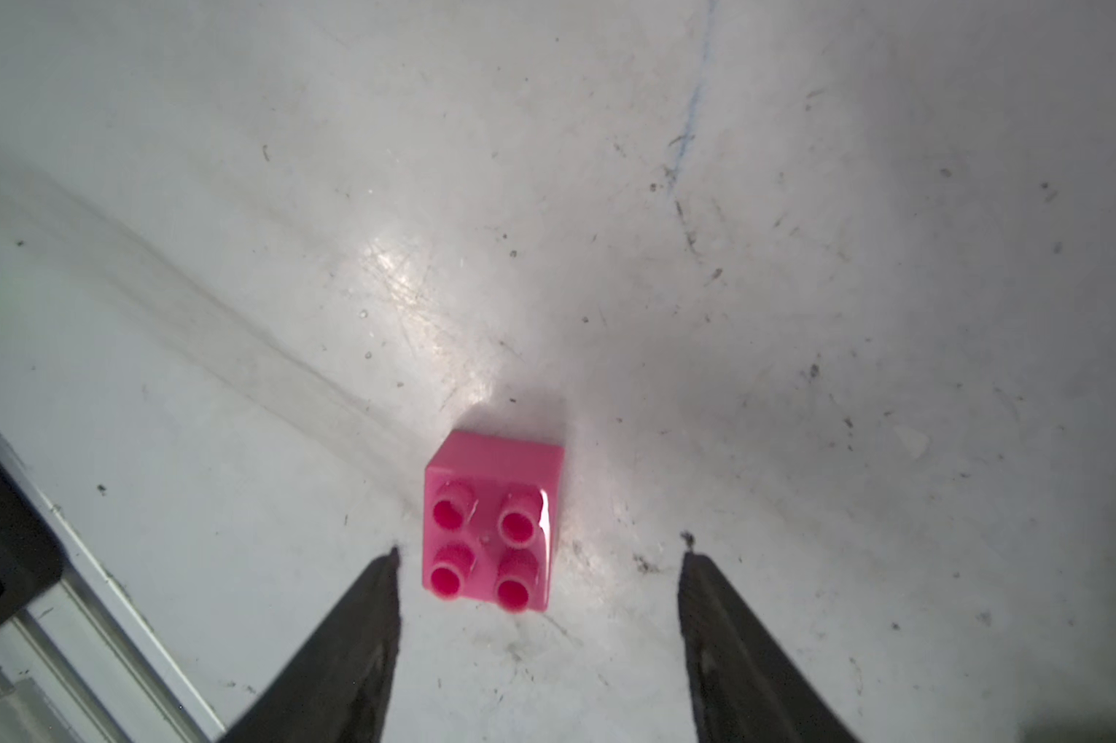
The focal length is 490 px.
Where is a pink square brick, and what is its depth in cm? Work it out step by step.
Position in the image: (490, 477)
Endpoints: (424, 511), (556, 532)
Apparent size = √((556 - 424)² + (532 - 511)²) = 134 px
Physical size ≈ 3.1 cm
Depth = focal length · physical size / apparent size = 490 · 3.1 / 134 = 11.3 cm
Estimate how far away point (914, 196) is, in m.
0.106
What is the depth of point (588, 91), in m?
0.112
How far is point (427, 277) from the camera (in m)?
0.126
